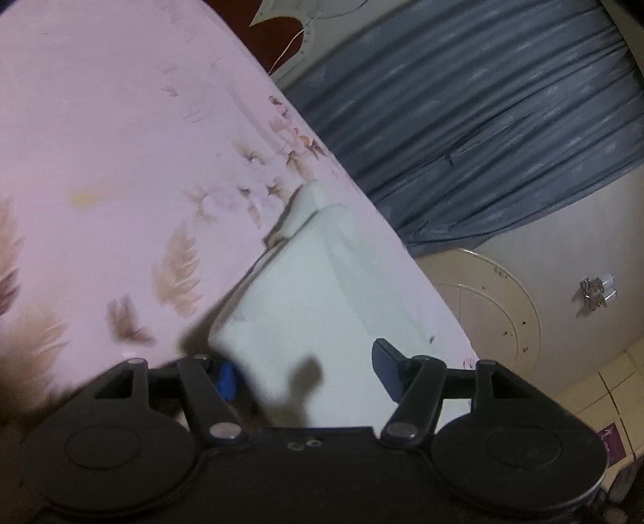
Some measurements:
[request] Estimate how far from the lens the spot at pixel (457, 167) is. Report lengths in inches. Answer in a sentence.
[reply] The spot at pixel (457, 167) lies at roughly 56.3 inches from the camera.
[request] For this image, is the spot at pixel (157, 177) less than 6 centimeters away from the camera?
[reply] nope
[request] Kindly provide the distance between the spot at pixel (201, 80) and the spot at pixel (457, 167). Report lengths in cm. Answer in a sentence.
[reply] The Euclidean distance from the spot at pixel (201, 80) to the spot at pixel (457, 167) measures 152.9 centimeters.
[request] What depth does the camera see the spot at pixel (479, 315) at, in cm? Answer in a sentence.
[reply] From the viewpoint of this photo, the spot at pixel (479, 315) is 180.8 centimeters away.
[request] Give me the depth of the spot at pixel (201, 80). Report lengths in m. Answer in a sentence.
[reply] The distance between the lens and the spot at pixel (201, 80) is 0.252 meters.
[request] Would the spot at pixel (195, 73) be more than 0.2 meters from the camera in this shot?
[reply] yep
